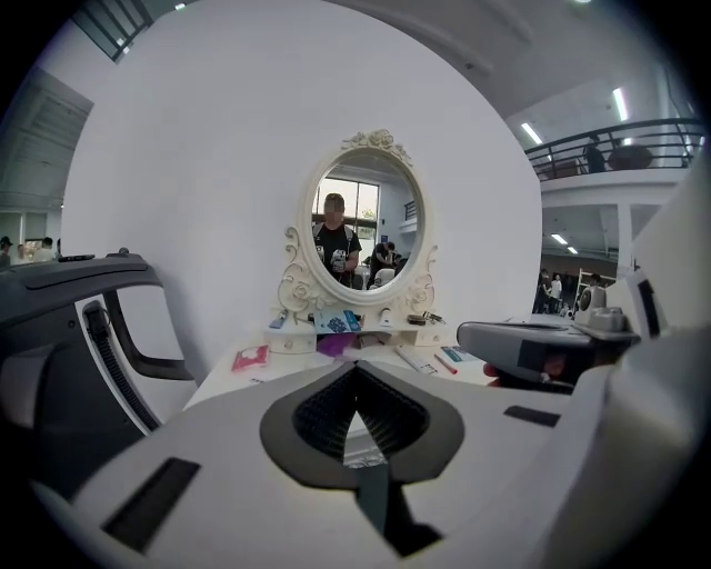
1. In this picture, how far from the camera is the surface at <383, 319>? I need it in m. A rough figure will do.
0.61
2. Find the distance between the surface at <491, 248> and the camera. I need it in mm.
786
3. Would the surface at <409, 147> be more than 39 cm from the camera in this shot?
yes
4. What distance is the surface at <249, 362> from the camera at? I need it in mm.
392
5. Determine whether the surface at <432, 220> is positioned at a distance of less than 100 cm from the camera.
yes
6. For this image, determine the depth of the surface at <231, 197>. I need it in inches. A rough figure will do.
19
